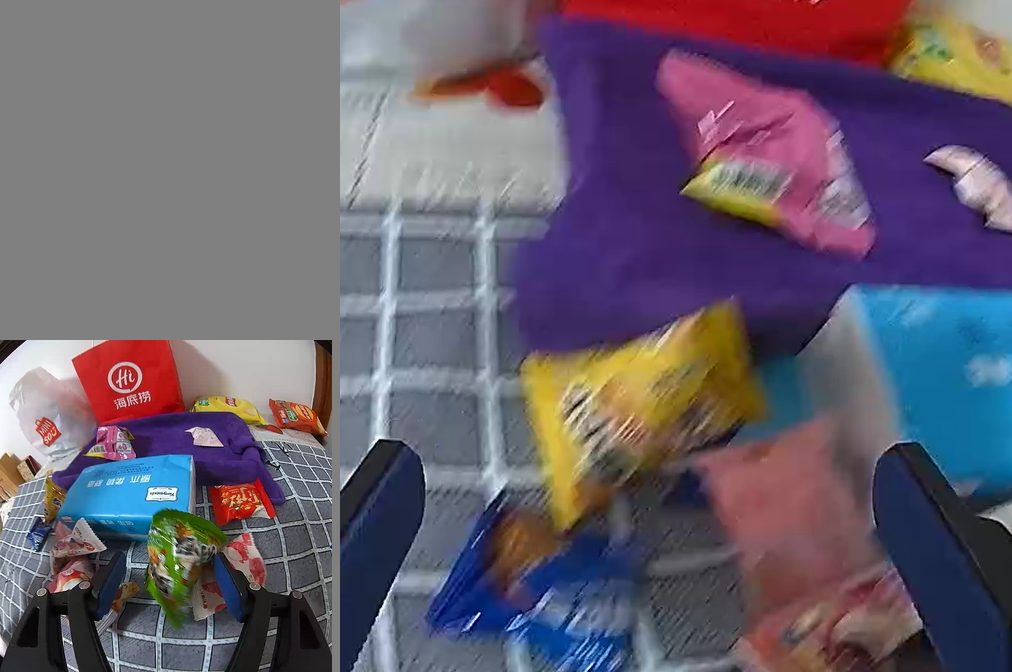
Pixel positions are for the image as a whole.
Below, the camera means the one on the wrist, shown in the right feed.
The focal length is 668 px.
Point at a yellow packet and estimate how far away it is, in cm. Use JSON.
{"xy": [634, 399], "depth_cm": 21.2}
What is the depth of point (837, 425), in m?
0.245
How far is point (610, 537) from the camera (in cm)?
22.1
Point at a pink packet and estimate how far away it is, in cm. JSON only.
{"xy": [813, 582], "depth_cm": 20.7}
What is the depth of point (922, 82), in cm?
43.0
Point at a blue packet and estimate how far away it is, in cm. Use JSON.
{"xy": [543, 588], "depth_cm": 19.3}
